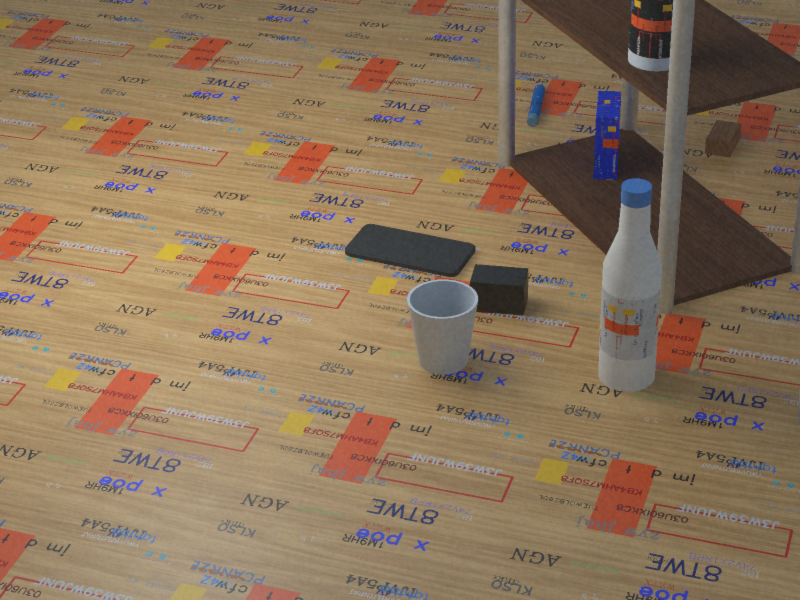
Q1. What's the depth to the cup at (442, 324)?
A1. 1.8 meters

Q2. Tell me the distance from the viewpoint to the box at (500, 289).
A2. 1.9 meters

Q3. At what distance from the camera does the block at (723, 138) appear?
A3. 2.2 meters

